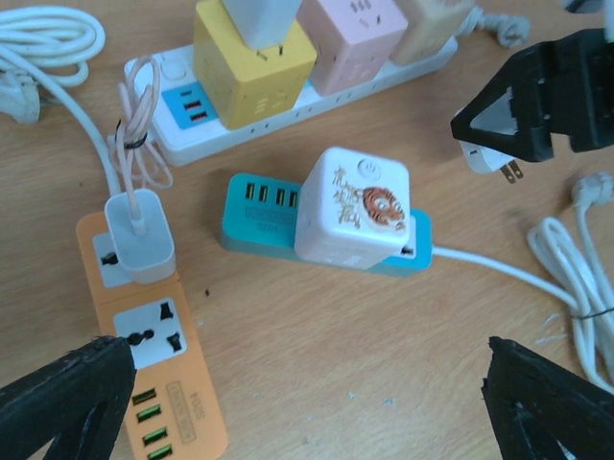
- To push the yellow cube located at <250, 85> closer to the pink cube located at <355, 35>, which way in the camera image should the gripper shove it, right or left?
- Right.
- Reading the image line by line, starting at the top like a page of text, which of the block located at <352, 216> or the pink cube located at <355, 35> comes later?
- The block.
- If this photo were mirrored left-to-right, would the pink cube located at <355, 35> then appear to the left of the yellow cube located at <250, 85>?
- Yes.
